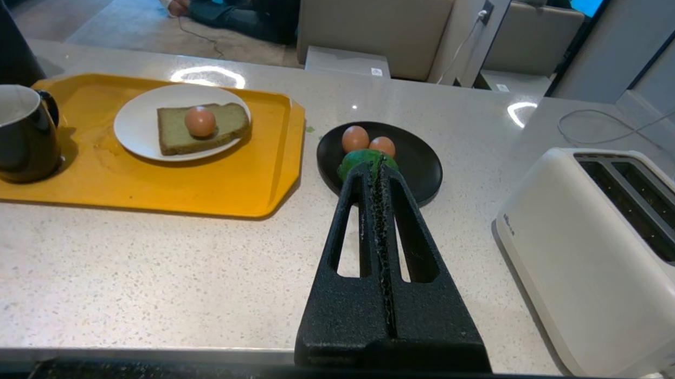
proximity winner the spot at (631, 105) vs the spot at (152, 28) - The spot at (631, 105)
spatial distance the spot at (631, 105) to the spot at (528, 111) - 28.2 cm
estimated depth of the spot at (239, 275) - 40.9 cm
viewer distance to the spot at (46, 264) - 38.7 cm
